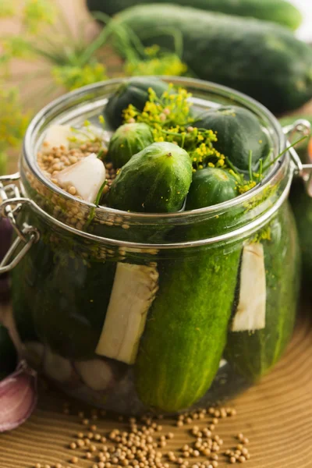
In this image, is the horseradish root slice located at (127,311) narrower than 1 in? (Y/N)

Y

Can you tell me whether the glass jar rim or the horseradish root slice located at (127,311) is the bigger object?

glass jar rim

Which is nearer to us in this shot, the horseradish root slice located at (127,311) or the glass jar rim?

horseradish root slice

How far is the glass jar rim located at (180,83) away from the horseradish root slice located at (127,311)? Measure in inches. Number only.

4.8

